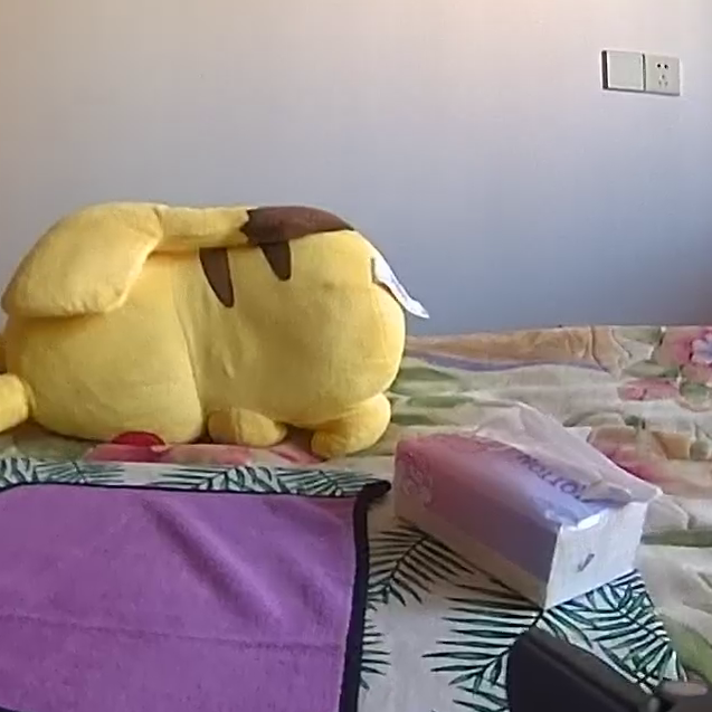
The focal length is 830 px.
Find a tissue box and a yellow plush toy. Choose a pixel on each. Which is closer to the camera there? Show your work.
Tissue box: at (547, 515), depth ≈ 43.8 cm
Yellow plush toy: at (236, 324), depth ≈ 73.7 cm
Comparison: 43.8 < 73.7
Closer: tissue box
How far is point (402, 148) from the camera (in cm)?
161.0
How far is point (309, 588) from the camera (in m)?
0.475
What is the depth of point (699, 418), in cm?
75.9
